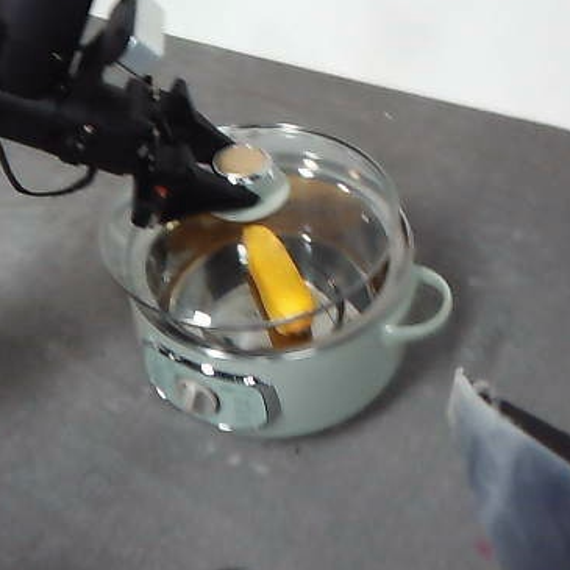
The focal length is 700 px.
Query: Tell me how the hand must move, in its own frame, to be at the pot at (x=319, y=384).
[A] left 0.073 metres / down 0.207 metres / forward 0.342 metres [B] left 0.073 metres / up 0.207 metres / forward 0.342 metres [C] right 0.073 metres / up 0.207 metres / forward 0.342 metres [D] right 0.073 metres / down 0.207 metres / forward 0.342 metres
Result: [D]
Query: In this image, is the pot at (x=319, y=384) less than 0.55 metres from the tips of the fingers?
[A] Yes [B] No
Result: [A]
